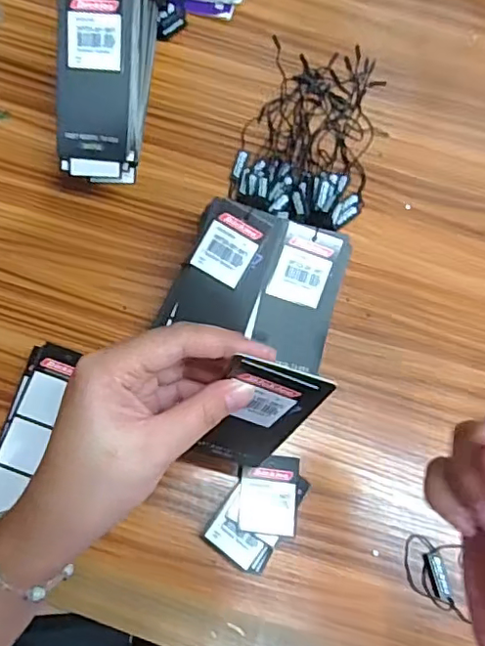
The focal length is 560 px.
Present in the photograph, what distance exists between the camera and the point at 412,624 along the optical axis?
369mm

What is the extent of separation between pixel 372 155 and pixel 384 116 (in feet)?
0.124

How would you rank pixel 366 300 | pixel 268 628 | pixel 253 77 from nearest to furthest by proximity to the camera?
pixel 268 628 → pixel 366 300 → pixel 253 77

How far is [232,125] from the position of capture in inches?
18.42

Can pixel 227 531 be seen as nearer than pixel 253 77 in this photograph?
Yes

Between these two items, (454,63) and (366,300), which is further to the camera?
(454,63)

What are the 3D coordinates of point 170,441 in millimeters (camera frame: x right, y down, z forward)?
(-32, 52, 245)

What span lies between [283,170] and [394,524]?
0.271 meters

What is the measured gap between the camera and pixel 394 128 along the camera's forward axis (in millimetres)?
474

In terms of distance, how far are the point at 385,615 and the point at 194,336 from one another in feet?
0.825

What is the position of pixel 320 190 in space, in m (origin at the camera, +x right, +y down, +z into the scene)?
(0.057, -0.100, 0.440)

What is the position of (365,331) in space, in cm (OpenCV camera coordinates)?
(8.8, 0.7, 42.4)

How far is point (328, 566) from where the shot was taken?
0.379 m

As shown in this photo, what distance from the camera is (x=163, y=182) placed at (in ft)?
1.475

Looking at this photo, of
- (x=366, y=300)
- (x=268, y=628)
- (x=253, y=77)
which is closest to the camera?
(x=268, y=628)

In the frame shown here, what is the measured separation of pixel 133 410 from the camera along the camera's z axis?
0.801 ft

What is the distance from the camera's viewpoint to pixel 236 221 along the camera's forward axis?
1.228 feet

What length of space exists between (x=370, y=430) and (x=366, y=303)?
9.5 cm

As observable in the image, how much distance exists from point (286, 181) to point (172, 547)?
27.9 centimetres

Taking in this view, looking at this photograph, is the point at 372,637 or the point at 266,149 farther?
the point at 266,149

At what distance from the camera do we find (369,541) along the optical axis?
385 millimetres

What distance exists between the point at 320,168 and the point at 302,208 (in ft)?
0.163

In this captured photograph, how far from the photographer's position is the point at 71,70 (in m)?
0.371
